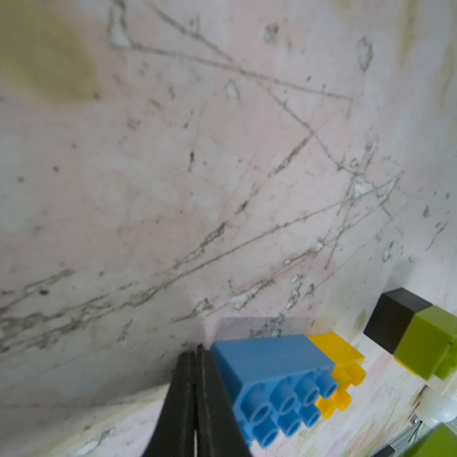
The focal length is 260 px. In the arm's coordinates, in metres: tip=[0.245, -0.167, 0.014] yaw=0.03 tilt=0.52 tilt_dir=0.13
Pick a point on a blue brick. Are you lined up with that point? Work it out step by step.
Blue brick: pixel (275, 372)
Going straight down, the gripper lands at: (192, 362)
Gap right in the picture ≈ 0.025 m
Gap up in the picture ≈ 0.000 m
Picture right, in the arm's axes = (cos(yaw), sin(yaw)) = (cos(0.03), sin(0.03)) = (1.000, 0.030)
Picture up, in the arm's axes = (-sin(yaw), cos(yaw)) = (-0.030, 1.000)
Move = gap right × picture right + gap up × picture up = 0.025 × (1.000, 0.030) + 0.000 × (-0.030, 1.000) = (0.025, 0.001) m
Goal = tip + move = (0.245, -0.167) + (0.025, 0.001) = (0.270, -0.166) m
Distance to move = √(0.025² + 0.001²) = 0.025 m
Lined up (within 0.02 m)? 0.025 ≥ 0.02, so no
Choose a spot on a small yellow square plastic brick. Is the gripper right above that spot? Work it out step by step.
Small yellow square plastic brick: pixel (347, 357)
Going straight down, the gripper lands at: (192, 362)
Gap right in the picture ≈ 0.081 m
Gap up in the picture ≈ -0.028 m
Picture right, in the arm's axes = (cos(yaw), sin(yaw)) = (cos(0.03), sin(0.03)) = (1.000, 0.030)
Picture up, in the arm's axes = (-sin(yaw), cos(yaw)) = (-0.030, 1.000)
Move = gap right × picture right + gap up × picture up = 0.081 × (1.000, 0.030) + (-0.028) × (-0.030, 1.000) = (0.082, -0.026) m
Goal = tip + move = (0.245, -0.167) + (0.082, -0.026) = (0.327, -0.193) m
Distance to move = √(0.082² + (-0.026)²) = 0.086 m
Lined up (within 0.02 m)? 0.086 ≥ 0.02, so no
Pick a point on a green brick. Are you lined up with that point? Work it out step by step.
Green brick: pixel (435, 340)
Going straight down, the gripper lands at: (192, 362)
Gap right in the picture ≈ 0.139 m
Gap up in the picture ≈ -0.032 m, after correcting for the viewing angle (in raw pixels, the point is above the landing spot)
Picture right, in the arm's axes = (cos(yaw), sin(yaw)) = (cos(0.03), sin(0.03)) = (1.000, 0.030)
Picture up, in the arm's axes = (-sin(yaw), cos(yaw)) = (-0.030, 1.000)
Move = gap right × picture right + gap up × picture up = 0.139 × (1.000, 0.030) + (-0.032) × (-0.030, 1.000) = (0.140, -0.028) m
Goal = tip + move = (0.245, -0.167) + (0.140, -0.028) = (0.385, -0.195) m
Distance to move = √(0.140² + (-0.028)²) = 0.143 m
Lined up (within 0.02 m)? 0.143 ≥ 0.02, so no
